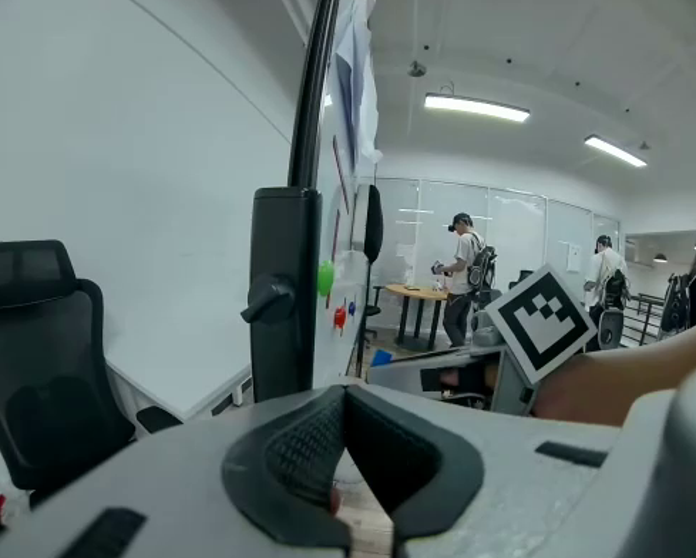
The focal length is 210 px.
sensor-to-point at column 521, row 289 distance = 138 millimetres
sensor-to-point at column 402, row 275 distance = 3251 millimetres
the point at column 493, row 108 distance from lens = 1768 millimetres
lens-to-point at column 273, row 234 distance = 104 millimetres
estimated 3D distance, the point at column 436, row 244 to the point at column 402, row 275 = 711 millimetres
the point at column 521, row 289 to the point at column 258, row 370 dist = 191 millimetres
the point at column 436, row 244 distance from lens = 3135 millimetres
